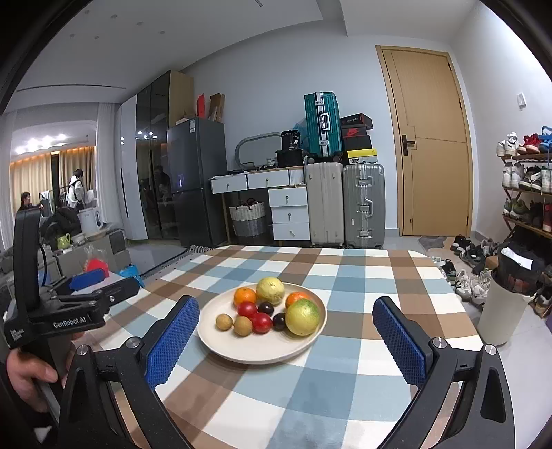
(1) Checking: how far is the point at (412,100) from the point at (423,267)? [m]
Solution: 2.359 metres
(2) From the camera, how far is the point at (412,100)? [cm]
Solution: 170.7 centimetres
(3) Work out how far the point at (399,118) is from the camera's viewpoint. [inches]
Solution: 72.4 inches
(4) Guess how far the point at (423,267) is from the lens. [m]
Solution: 0.456 metres
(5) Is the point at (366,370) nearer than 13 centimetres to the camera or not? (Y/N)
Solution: N
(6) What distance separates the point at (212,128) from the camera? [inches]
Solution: 87.2 inches
